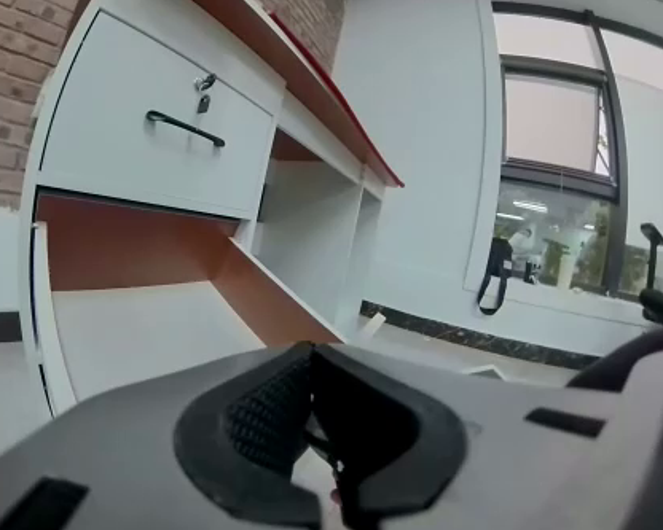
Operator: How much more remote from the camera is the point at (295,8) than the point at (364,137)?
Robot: 13.2 in
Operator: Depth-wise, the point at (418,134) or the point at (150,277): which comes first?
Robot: the point at (150,277)
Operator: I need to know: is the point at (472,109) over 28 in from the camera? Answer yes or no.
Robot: yes
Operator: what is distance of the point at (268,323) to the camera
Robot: 14.5 in
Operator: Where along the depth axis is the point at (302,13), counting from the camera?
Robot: 38.3 in
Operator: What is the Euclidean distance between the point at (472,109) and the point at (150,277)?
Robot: 64.4 in
